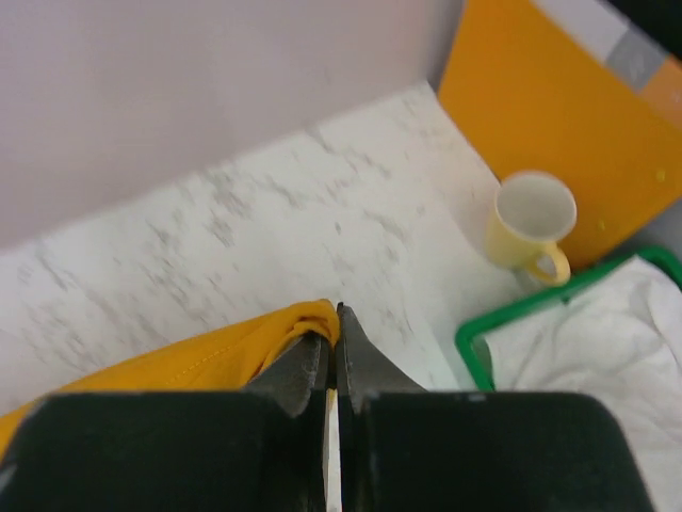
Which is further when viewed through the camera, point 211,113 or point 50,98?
point 211,113

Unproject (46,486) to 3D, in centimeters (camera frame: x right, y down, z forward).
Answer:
(-2.1, 1.6, 2.9)

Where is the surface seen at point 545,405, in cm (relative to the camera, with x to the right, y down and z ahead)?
(1.6, 1.2, 3.3)

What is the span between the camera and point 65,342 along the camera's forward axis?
1.712ft

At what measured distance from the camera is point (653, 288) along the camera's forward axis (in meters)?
0.412

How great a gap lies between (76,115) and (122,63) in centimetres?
8.5

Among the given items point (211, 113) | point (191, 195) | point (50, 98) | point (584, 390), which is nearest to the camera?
point (584, 390)

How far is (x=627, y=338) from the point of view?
1.420 feet

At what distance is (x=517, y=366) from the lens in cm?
44.1

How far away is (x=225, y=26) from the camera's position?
1.455 ft

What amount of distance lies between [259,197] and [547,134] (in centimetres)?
36.6

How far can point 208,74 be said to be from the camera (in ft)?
1.586

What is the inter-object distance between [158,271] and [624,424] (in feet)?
1.792

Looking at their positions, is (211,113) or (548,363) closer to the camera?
(548,363)

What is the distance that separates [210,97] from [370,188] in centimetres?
23.4

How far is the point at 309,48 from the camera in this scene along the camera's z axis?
0.509 metres

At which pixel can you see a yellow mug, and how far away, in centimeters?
(530,226), 47.6 centimeters

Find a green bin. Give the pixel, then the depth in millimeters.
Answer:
[480, 347], 427 millimeters

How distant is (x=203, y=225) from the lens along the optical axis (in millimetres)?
572
